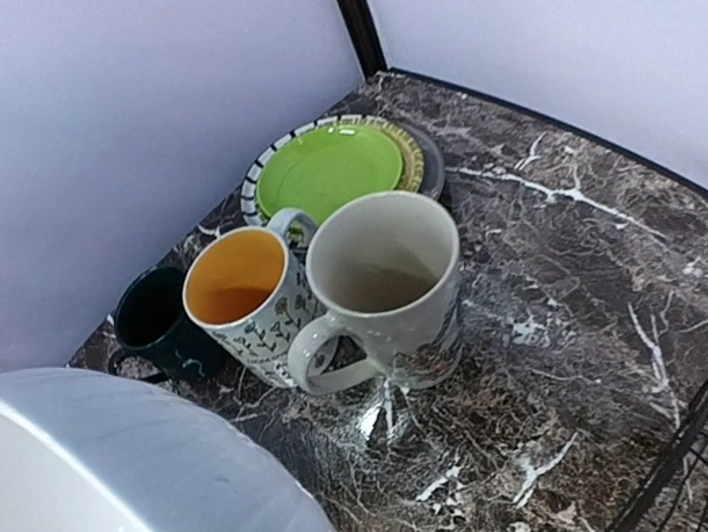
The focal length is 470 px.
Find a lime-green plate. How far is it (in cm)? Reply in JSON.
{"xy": [337, 163], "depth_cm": 45.8}
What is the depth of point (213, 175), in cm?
57.5
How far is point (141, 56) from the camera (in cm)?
42.1
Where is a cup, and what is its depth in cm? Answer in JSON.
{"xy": [383, 263], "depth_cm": 33.5}
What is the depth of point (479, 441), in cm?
33.4
